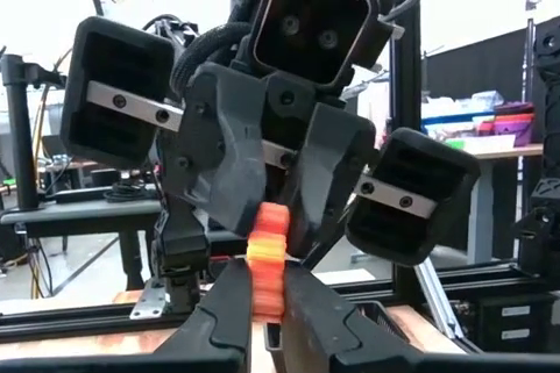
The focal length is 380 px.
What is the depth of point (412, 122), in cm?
55.0
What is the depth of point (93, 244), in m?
4.519
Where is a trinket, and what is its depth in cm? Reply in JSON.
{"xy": [266, 251], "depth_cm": 10.1}
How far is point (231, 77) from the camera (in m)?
0.149
